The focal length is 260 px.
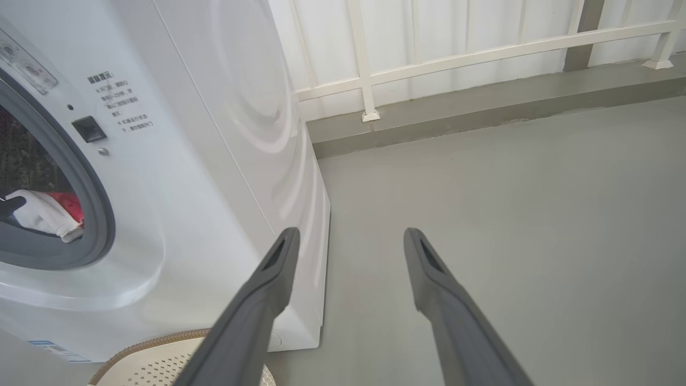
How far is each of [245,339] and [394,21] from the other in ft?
3.551

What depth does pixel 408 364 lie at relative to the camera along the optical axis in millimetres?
431

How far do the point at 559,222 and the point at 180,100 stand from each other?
723 mm

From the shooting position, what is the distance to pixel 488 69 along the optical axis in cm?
104.3

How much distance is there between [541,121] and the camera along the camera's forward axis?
2.914ft

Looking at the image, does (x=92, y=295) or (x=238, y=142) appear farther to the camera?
(x=92, y=295)

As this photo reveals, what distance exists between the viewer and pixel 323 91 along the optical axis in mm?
993

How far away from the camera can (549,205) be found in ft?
2.013

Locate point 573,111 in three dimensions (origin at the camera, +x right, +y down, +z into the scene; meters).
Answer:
(0.796, -0.280, 0.885)

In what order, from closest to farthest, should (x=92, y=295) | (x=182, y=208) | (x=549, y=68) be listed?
1. (x=182, y=208)
2. (x=92, y=295)
3. (x=549, y=68)

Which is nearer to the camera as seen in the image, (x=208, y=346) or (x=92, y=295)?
(x=208, y=346)

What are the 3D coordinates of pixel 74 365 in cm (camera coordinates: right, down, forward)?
(-61.9, 39.8, 56.7)

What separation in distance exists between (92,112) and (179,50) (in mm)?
95

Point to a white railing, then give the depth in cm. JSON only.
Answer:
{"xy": [455, 59], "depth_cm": 93.4}

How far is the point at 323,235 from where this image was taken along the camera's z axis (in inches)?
25.66

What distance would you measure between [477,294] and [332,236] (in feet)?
1.181

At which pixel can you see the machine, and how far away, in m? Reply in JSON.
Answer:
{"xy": [203, 133], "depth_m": 0.245}

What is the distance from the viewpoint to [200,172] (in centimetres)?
24.1

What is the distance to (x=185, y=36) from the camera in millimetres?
234
